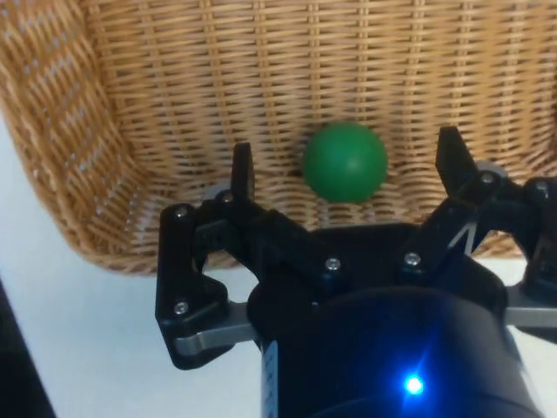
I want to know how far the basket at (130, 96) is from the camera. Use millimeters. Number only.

285

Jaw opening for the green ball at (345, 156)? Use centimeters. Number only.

4.3

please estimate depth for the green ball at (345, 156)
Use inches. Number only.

10.2

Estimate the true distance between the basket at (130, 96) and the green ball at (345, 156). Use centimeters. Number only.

12.0

